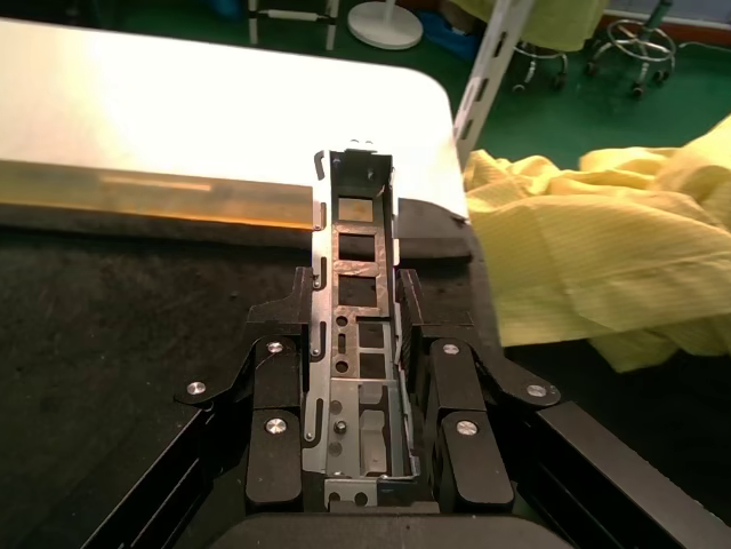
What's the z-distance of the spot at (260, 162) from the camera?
Depth: 0.450 metres.

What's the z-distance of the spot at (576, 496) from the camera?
Depth: 0.087 metres.

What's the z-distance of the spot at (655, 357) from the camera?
Depth: 0.446 metres.

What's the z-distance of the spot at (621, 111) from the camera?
Depth: 2.146 metres.

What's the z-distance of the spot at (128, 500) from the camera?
Depth: 0.071 metres.

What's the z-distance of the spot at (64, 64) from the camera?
Depth: 0.486 metres.

